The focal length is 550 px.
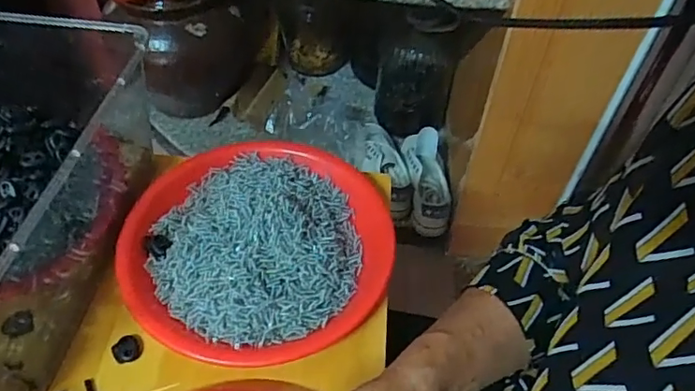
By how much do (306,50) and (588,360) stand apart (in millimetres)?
1245

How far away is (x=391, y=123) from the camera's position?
1297 millimetres

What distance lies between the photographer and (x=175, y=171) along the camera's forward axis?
0.521 meters

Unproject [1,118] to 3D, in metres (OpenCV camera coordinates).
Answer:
(-0.313, -0.070, 0.496)

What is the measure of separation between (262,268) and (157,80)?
2.740 feet

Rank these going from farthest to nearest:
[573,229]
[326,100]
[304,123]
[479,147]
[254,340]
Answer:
[326,100] > [304,123] > [479,147] > [254,340] > [573,229]

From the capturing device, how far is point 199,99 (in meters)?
1.281

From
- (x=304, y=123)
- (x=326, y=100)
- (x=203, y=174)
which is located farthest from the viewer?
(x=326, y=100)

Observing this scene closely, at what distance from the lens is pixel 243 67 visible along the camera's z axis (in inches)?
51.86

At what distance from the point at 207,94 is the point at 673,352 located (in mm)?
1189

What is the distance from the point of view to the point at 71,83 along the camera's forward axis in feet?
1.843

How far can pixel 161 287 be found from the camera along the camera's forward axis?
0.452 m

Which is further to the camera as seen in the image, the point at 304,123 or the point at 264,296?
the point at 304,123

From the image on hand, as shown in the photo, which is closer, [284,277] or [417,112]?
[284,277]

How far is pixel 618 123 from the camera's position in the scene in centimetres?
81.1

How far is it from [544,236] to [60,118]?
0.459 metres

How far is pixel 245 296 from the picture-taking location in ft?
1.401

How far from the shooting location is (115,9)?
1.154m

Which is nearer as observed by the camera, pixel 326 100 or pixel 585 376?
pixel 585 376

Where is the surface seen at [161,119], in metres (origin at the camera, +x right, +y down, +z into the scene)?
(-0.435, -0.179, 1.284)

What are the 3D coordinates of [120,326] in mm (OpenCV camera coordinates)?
(-181, 105, 438)

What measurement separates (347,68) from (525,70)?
2.513ft

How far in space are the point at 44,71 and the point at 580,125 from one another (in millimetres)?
759
